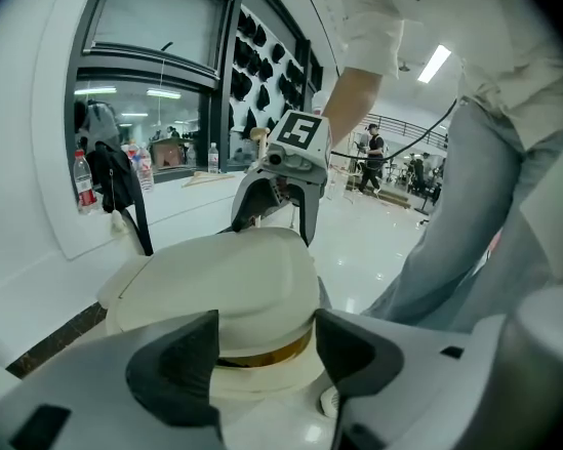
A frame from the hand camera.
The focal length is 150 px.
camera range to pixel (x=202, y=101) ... 87.2 centimeters.
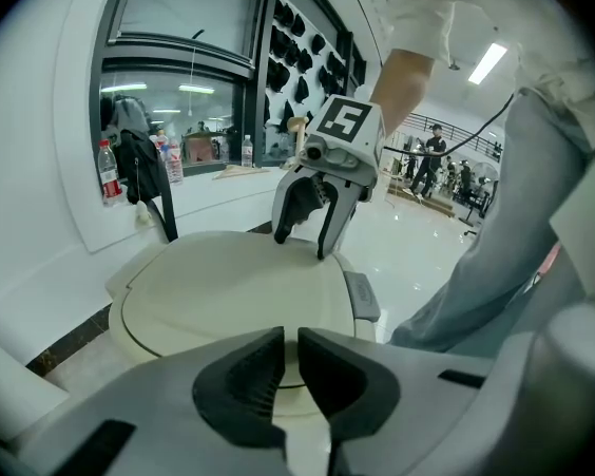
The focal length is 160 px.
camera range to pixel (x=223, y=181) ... 70.7 centimeters.
